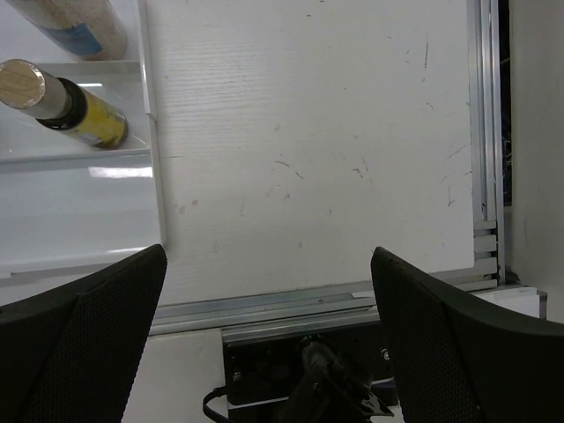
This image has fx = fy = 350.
farther from lens, point (231,408) or the yellow bottle at pixel (70,110):
point (231,408)
point (362,374) range from camera (centimeters):
29.1
3D distance between point (158,377) and the yellow bottle at pixel (70,110) (centimeters):
27.9
point (158,377) depth (centimeters):
36.6
est. distance point (107,109) to point (495,240) (centimeters):
46.8
deeper of point (107,109) and point (495,240):
point (495,240)
closest between point (448,134) and point (481,380):
point (481,380)
point (448,134) / point (362,374) distance (centimeters):
28.5
